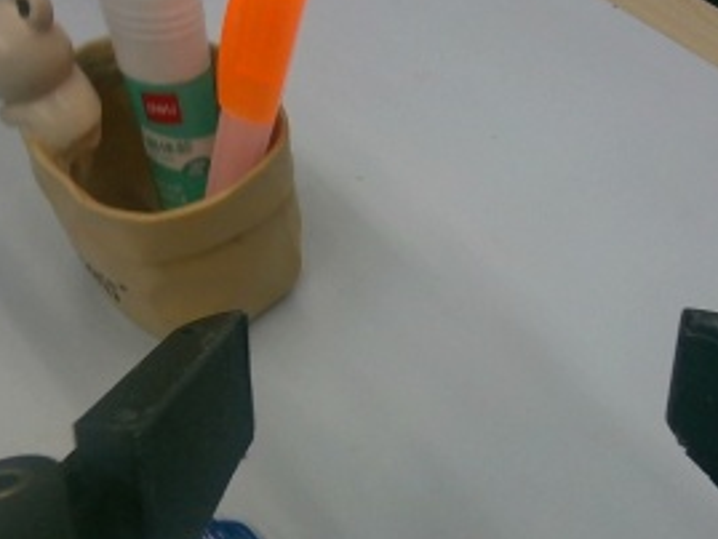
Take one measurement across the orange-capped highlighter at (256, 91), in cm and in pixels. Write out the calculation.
Real size ≈ 1.5 cm
Edge pixels: (217, 82), (280, 97)
Apparent size = √((280 - 217)² + (97 - 82)²) = 65 px
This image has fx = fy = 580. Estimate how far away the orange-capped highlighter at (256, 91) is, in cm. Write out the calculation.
Depth = focal length × real size / apparent size = 580 × 1.5 / 65 = 13.4 cm
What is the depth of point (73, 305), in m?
0.212
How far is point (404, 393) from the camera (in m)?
0.208
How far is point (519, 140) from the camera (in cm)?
28.0
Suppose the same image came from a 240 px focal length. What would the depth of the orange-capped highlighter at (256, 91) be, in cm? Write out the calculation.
Depth = focal length × real size / apparent size = 240 × 1.5 / 65 = 5.5 cm
